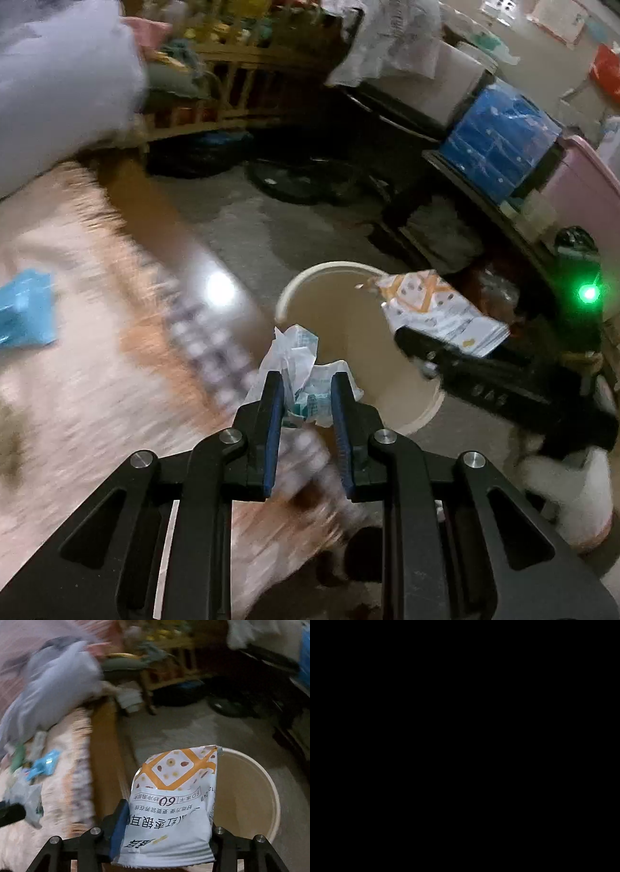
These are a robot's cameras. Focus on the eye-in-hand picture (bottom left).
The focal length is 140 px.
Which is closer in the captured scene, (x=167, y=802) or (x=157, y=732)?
(x=167, y=802)

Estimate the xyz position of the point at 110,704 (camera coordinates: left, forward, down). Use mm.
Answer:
(136, 426, -134)

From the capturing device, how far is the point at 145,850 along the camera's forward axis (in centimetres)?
7.0

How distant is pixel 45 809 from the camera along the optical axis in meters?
0.193

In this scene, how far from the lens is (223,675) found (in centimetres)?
99.7

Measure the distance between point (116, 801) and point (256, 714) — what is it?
42.91 inches

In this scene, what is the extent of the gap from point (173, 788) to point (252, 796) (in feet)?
0.971

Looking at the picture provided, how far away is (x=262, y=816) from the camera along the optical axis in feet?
0.730

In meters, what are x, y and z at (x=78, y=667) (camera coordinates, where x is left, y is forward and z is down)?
(0.208, 0.314, -0.226)

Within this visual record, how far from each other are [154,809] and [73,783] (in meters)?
0.171

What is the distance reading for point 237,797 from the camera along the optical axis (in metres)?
0.352

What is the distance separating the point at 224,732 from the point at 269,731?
35.3 cm

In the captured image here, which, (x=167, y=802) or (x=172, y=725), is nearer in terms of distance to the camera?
(x=167, y=802)

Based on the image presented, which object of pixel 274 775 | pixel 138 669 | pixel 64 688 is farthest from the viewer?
pixel 274 775

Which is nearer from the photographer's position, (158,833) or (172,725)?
(158,833)

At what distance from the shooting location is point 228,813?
381 mm

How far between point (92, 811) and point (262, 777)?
326 millimetres

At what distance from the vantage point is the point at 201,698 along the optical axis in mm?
1096

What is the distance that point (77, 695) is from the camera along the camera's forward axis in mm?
349

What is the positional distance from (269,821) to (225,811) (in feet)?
0.711

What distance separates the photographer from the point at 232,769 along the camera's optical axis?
0.310 meters

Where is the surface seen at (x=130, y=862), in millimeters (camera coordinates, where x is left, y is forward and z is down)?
(15, 64, 69)

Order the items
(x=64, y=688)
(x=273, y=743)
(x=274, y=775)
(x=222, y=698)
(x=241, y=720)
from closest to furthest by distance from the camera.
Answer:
(x=64, y=688) → (x=274, y=775) → (x=273, y=743) → (x=241, y=720) → (x=222, y=698)
